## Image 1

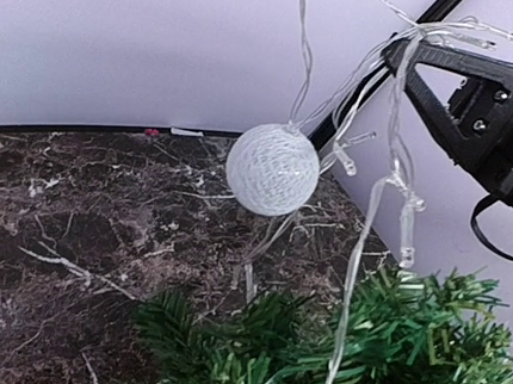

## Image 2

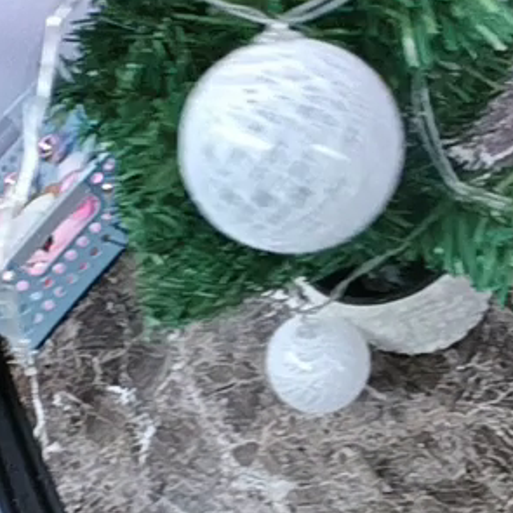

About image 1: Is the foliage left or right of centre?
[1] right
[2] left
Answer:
[1] right
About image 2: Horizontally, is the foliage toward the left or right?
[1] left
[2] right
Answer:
[2] right
